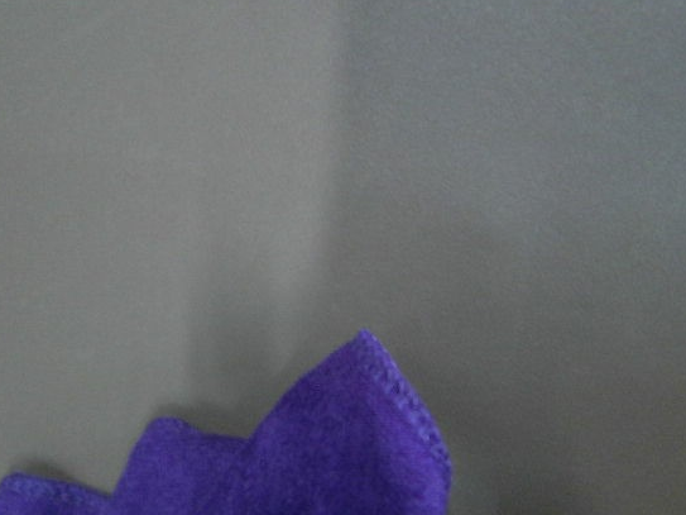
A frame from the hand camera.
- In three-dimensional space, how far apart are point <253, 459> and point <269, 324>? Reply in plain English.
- Around 3.6 cm, point to point.
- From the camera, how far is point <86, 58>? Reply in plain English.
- Maybe 17.1 cm.
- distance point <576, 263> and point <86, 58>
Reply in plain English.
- About 14.9 cm.
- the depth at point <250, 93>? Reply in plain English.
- It's about 16.3 cm away.
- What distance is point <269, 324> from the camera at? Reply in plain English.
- It's roughly 16.4 cm from the lens.
